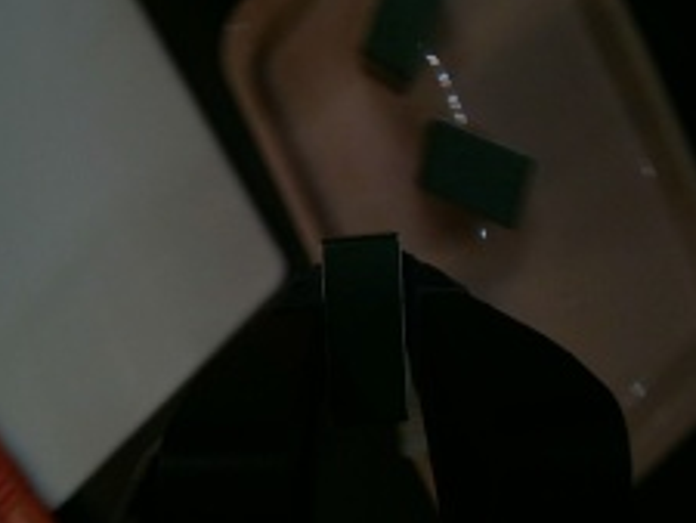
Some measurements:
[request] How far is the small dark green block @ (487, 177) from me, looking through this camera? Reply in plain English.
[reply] Looking through the camera, the small dark green block @ (487, 177) is about 17.0 centimeters away.
